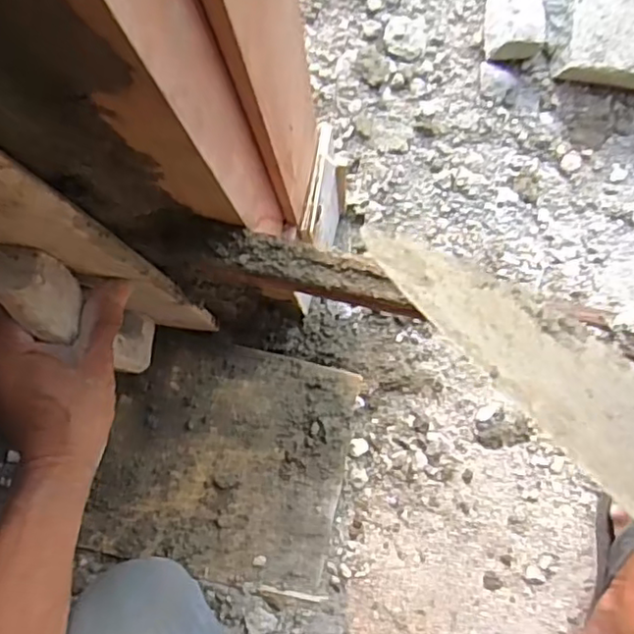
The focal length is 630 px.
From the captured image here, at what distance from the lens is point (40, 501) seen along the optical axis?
0.370 metres

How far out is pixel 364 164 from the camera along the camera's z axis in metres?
0.675

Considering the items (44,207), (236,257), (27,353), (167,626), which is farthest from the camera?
(167,626)

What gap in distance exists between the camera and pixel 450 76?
68.8 cm

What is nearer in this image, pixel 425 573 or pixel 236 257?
pixel 236 257

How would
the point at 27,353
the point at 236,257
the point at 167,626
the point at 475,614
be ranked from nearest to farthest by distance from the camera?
1. the point at 236,257
2. the point at 27,353
3. the point at 167,626
4. the point at 475,614

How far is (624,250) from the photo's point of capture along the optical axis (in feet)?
2.239

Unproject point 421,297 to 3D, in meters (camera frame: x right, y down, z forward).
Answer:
(0.025, -0.004, 0.151)

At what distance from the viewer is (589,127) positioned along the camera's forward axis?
67.9 cm

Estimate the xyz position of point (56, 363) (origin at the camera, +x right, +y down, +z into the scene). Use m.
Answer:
(-0.165, 0.030, 0.396)

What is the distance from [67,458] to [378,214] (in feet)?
1.355

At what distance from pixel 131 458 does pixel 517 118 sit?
21.38 inches

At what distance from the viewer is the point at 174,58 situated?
0.198 metres

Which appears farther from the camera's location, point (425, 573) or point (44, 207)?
point (425, 573)

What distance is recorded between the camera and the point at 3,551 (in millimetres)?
342

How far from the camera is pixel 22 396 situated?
0.388 m

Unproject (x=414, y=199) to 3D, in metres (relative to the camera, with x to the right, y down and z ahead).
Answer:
(0.103, -0.124, 0.677)

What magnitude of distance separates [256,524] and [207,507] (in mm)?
54

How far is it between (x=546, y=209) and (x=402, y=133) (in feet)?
0.568

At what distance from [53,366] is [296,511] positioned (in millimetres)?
334

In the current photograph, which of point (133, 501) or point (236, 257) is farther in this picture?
point (133, 501)

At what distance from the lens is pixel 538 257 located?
0.677 metres

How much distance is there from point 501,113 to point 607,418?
60.2cm
